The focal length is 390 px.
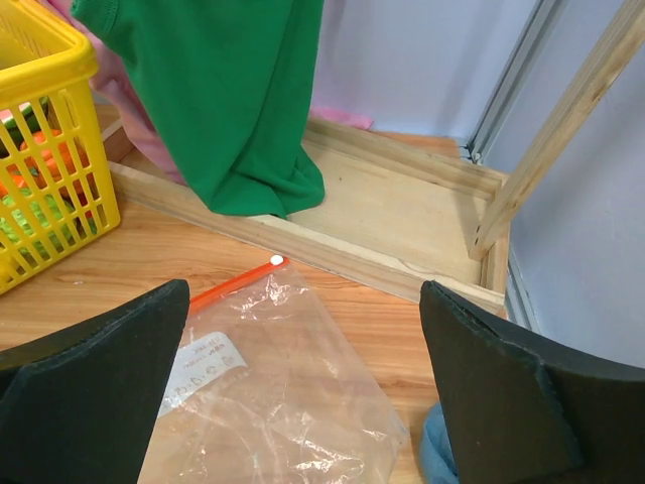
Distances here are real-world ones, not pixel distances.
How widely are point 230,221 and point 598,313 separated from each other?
0.433m

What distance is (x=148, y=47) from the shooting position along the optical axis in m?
0.309

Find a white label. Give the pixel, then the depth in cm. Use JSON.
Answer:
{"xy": [203, 368], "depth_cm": 41.1}

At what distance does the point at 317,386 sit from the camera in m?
0.413

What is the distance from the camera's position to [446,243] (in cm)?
54.8

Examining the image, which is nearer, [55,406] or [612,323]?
[55,406]

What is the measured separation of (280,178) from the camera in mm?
532

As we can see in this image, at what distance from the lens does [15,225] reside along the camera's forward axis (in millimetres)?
385

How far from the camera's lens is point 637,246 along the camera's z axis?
380mm

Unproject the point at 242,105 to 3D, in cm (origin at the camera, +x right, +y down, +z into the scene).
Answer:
(-8.7, -15.1, 44.0)

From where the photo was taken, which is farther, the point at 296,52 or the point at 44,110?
the point at 296,52

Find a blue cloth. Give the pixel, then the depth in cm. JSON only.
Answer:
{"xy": [438, 455], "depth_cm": 35.2}

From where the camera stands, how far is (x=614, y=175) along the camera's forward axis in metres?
0.416

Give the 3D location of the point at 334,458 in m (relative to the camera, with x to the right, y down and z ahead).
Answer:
(0.014, 0.209, 0.372)

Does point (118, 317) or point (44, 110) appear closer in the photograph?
point (118, 317)

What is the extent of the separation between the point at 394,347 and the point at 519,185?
23.0cm

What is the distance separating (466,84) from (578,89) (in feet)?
1.094

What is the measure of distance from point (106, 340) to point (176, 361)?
1.155ft

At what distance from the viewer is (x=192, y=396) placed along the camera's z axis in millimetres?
393
